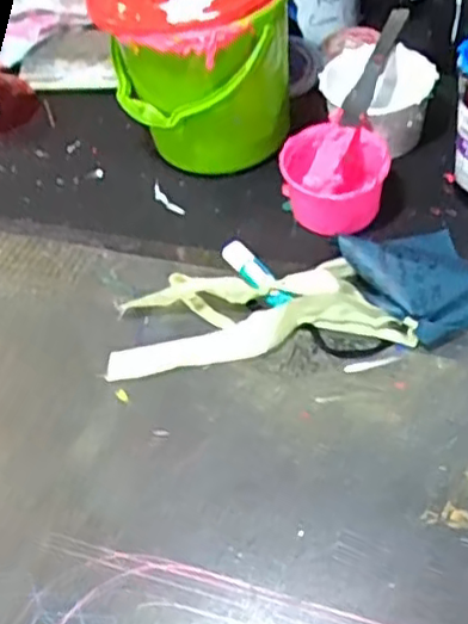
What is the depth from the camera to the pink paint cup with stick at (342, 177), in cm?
84.4
